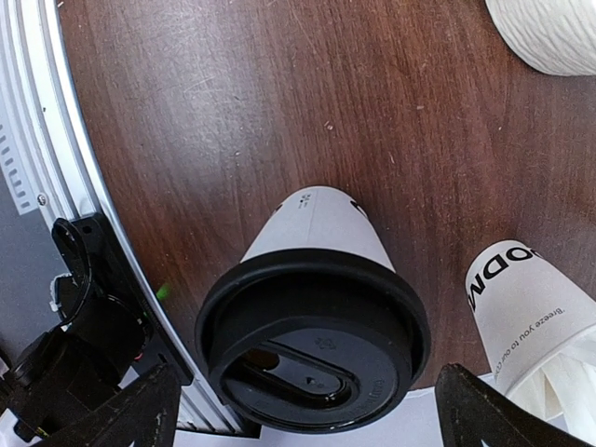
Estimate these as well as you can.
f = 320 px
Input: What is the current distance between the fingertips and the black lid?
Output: 2.1 cm.
